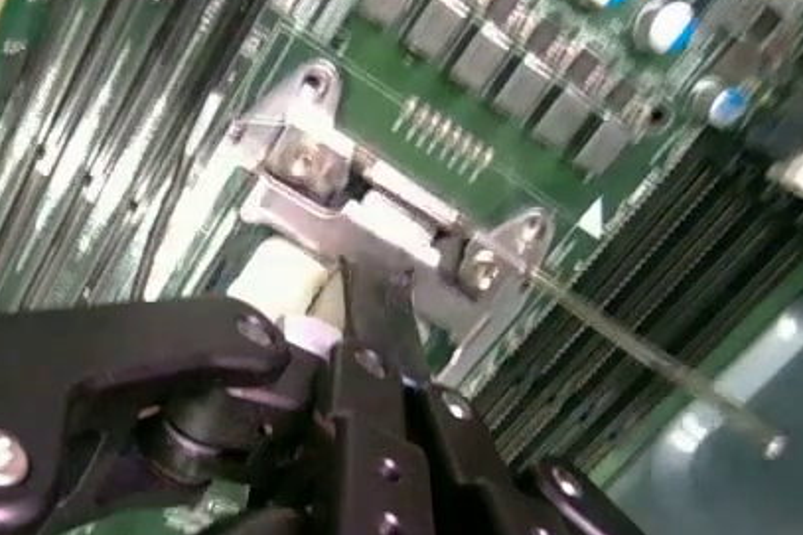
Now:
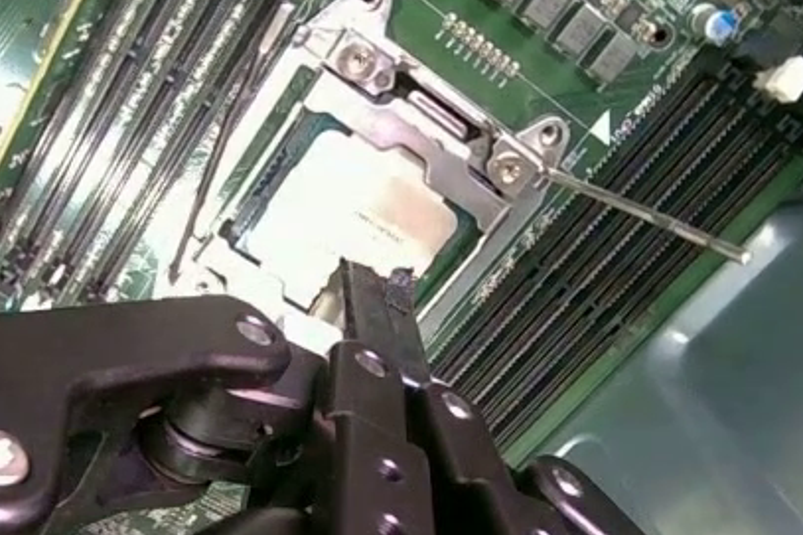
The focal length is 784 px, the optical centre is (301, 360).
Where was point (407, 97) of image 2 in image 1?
[363, 198]
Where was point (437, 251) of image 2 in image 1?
hidden
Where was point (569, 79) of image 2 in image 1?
[551, 170]
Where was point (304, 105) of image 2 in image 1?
[241, 214]
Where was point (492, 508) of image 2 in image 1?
on the gripper
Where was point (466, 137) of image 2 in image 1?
[434, 238]
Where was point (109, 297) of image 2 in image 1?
hidden
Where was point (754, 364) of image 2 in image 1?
[774, 489]
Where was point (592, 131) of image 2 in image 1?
[580, 223]
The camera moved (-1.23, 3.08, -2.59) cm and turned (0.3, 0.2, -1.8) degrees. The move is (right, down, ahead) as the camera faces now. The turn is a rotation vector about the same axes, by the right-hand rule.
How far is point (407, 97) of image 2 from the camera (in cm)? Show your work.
Same point in image 1: (363, 198)
Lens distortion: small
Without the rotation = (363, 198) rotated by (-0.3, -0.2, 1.8) degrees = (365, 204)
Parallax in y = 204 - 97 = 107 px
Pixels from centre = 204 - 360 = -156 px
Depth = (focal length * move down - pixels from centre * move ahead) / parallax = (784 * 3.08 - (-156) * (-2.59)) / 107 = (2414.72 - 404.04) / 107 = 2010.68 / 107 = 18.8 cm
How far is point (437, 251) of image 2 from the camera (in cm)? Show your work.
Same point in image 1: hidden, so can't triangulate
Estimated depth ≈ 20.2 cm
